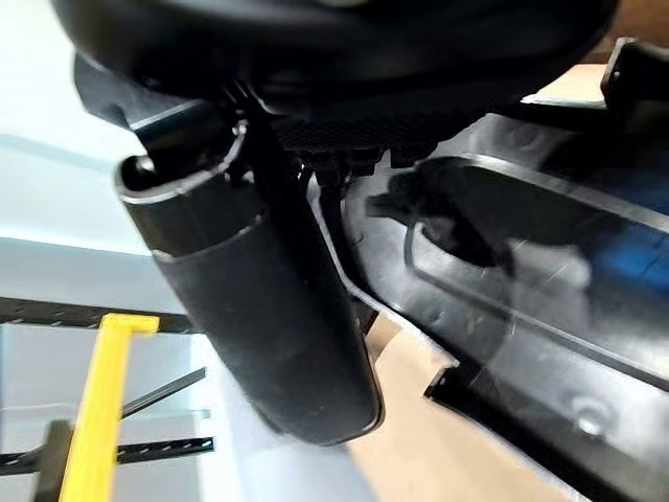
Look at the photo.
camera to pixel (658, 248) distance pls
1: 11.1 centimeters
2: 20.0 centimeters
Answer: 1
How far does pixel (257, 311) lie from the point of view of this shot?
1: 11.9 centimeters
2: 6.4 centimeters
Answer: 2
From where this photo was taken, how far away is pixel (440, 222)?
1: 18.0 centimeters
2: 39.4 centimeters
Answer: 1
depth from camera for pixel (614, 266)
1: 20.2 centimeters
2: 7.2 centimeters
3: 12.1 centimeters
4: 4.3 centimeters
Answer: 3
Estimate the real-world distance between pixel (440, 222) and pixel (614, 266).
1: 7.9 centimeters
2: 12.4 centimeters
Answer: 1
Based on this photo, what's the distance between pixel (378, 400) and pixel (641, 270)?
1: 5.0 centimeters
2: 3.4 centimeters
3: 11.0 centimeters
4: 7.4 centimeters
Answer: 3
